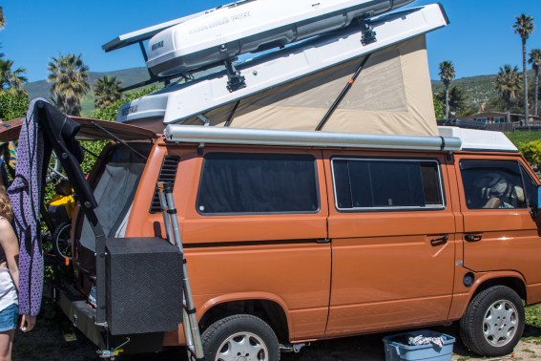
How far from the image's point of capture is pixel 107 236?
18.4ft

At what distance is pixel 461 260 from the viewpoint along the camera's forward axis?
6511 mm

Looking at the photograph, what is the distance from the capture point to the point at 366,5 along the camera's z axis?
654cm

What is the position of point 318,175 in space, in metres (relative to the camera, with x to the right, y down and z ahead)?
(0.42, -0.05, 5.84)

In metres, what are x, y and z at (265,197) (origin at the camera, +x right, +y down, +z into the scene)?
(-0.04, 0.14, 5.59)

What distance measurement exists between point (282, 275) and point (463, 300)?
217 centimetres

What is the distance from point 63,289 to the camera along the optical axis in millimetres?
6007

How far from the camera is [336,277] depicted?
19.0ft

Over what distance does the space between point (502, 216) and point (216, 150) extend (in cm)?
324

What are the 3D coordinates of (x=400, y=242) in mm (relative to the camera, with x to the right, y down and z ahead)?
(1205, 572, 6143)

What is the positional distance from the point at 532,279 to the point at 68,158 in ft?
16.3

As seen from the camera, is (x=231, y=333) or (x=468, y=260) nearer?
(x=231, y=333)

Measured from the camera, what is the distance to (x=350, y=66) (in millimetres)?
6584

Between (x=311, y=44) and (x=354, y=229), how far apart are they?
6.16 ft

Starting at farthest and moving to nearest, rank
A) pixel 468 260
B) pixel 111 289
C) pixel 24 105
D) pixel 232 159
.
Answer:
pixel 24 105, pixel 468 260, pixel 232 159, pixel 111 289

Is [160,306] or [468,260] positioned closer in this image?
[160,306]

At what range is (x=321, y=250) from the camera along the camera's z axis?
5.72m

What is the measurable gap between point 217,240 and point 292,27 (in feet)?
7.41

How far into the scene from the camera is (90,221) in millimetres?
4868

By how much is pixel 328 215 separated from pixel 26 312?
2580 mm

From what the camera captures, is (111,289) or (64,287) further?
(64,287)

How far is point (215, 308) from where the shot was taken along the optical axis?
540 centimetres

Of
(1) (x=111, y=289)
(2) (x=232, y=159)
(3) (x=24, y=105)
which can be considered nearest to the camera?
(1) (x=111, y=289)
